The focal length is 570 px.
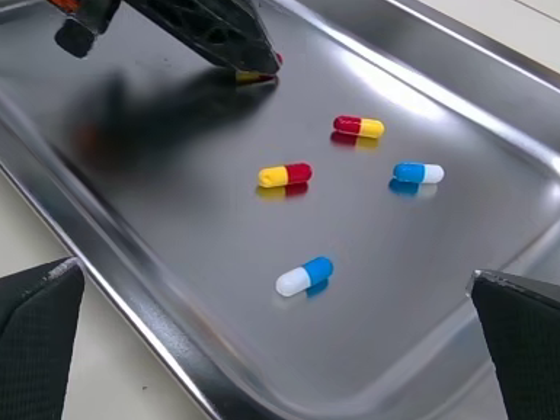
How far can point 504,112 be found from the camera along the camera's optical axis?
25.5 cm

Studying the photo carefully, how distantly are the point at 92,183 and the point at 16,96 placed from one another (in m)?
0.065

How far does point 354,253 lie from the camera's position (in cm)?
19.7

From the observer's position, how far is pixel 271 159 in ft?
0.743

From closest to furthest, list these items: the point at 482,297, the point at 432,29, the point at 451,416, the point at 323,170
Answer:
the point at 482,297 → the point at 451,416 → the point at 323,170 → the point at 432,29

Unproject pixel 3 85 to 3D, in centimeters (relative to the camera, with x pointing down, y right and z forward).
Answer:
(-5.4, -11.8, 23.7)

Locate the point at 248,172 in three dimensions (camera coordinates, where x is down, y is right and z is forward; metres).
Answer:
(-0.014, -0.013, 0.219)

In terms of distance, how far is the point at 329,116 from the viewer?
251 millimetres

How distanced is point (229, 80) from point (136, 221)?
0.097 meters

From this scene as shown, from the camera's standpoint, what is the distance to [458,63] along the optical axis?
26.3 cm

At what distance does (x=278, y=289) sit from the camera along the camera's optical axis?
0.587ft

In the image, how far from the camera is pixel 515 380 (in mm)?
90

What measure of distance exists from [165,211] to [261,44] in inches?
3.65

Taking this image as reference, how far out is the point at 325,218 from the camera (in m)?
0.208

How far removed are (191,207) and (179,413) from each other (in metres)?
0.076

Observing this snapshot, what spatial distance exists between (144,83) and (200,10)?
4.2cm

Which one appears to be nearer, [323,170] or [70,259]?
[70,259]

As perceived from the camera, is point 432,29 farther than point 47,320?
Yes

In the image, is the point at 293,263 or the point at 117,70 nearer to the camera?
the point at 293,263

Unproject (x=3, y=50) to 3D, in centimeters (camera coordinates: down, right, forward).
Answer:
(-7.4, -12.7, 25.5)

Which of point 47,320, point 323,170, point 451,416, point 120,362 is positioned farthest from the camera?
point 323,170

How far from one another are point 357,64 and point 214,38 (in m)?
0.078

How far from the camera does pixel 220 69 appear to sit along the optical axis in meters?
0.267
